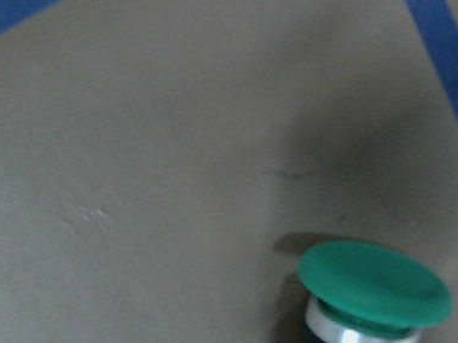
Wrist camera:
- Camera-to-green-capped button range?
- 139 mm.
- how long is the thing, the green-capped button
- 40 mm.
